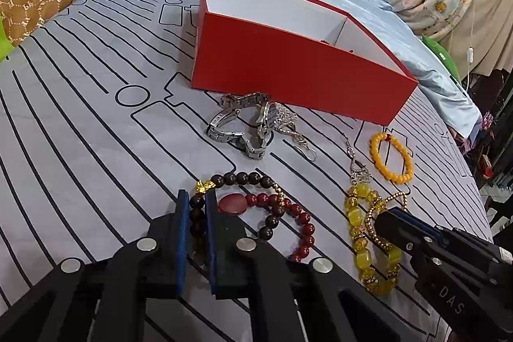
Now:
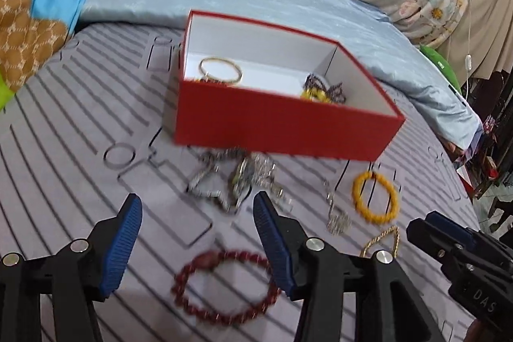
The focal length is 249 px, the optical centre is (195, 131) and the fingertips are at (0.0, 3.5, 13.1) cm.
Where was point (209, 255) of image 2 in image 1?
[234, 199]
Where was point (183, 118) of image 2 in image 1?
[202, 57]
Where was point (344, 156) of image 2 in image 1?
[359, 117]
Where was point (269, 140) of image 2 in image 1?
[287, 91]
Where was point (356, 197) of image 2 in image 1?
[374, 154]
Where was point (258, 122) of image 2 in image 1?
[280, 66]
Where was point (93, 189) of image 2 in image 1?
[103, 127]
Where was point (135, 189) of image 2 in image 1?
[150, 129]
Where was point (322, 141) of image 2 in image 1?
[339, 95]
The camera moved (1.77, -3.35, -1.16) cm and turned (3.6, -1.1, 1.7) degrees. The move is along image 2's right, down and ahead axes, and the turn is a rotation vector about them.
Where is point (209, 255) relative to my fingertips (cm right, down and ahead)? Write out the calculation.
Same point in image 1: (234, 199)
Lens distortion: too large to triangulate
Estimated depth ≈ 14.5 cm
Right of the camera ≈ 0.9 cm
Down from the camera ≈ 8.0 cm
From the fingertips = (right, down, depth) - fingertips = (0.9, 8.0, 14.5) - (0.0, 3.5, 13.1) = (0.9, 4.5, 1.4) cm
Between the fingers? no
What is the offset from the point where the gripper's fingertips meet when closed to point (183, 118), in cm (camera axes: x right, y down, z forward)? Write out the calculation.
Same point in image 1: (202, 57)
Lens distortion: small
Corrected for the turn = (202, 57) rotated by (-3.6, 1.1, -1.7) degrees = (205, 73)
Disparity in y = 73 - 118 = -45 px
Pixels from centre = 73 - 131 = -58 px
Depth = (focal length × move down - pixels from centre × move ahead) / disparity = (249 × (-3.35) - (-58) × (-1.16)) / (-45) = (-834.15 - 67.28) / (-45) = -901.43 / (-45) = 20.0 cm
Right of the camera = (x - centre x) × depth / focal length = (183 - 195) × 20.0 / 249 = -1.0 cm
Down from the camera = (y - centre y) × depth / focal length = (118 - 131) × 20.0 / 249 = -1.0 cm
From the fingertips = (right, down, depth) - fingertips = (-1.0, -1.0, 20.0) - (0.0, 3.5, 13.1) = (-1.0, -4.5, 6.9) cm
Between the fingers? no
